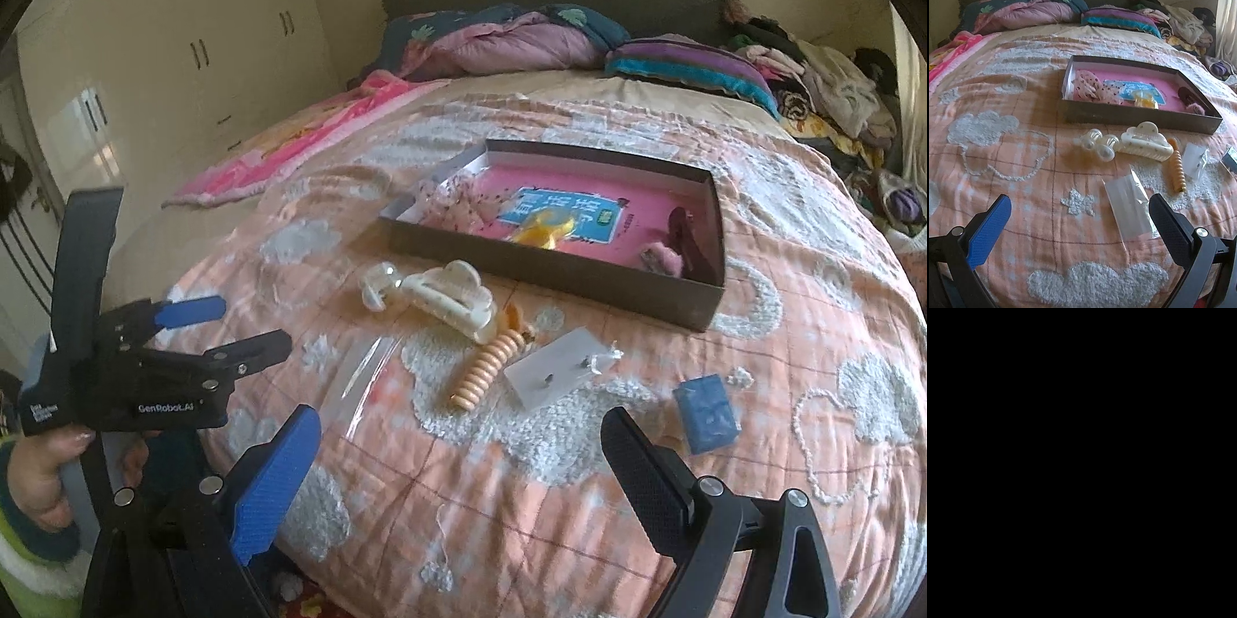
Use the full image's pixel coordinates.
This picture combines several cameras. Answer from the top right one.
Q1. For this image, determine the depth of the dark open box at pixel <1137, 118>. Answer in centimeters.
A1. about 24.3cm

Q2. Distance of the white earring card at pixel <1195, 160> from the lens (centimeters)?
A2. about 22.3cm

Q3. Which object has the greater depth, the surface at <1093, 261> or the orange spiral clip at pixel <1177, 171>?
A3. the orange spiral clip at pixel <1177, 171>

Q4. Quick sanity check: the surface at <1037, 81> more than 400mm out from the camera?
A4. no

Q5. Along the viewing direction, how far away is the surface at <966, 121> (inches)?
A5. about 9.8in

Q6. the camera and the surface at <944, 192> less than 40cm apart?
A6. yes

